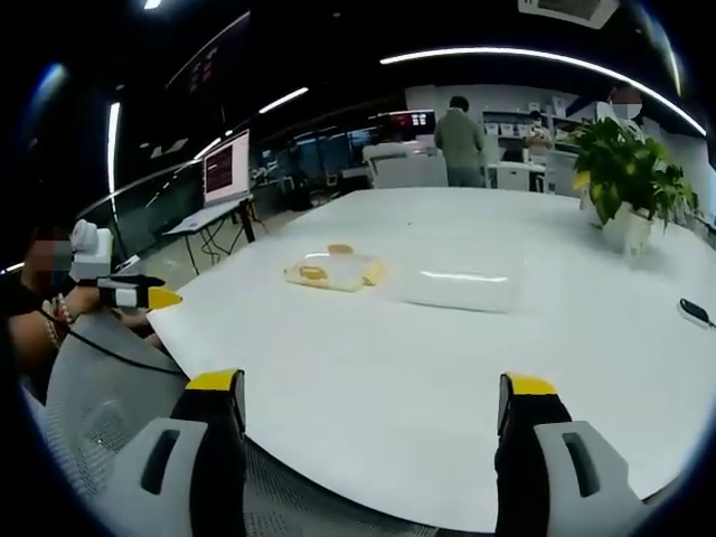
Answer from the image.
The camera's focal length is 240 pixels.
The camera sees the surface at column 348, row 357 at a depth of 25.8 centimetres.
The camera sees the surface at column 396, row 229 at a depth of 60.8 centimetres.
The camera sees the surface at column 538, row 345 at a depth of 21.1 centimetres.
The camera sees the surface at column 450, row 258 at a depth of 42.4 centimetres.
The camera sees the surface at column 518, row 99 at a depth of 335.2 centimetres.
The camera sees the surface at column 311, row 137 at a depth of 465.7 centimetres.
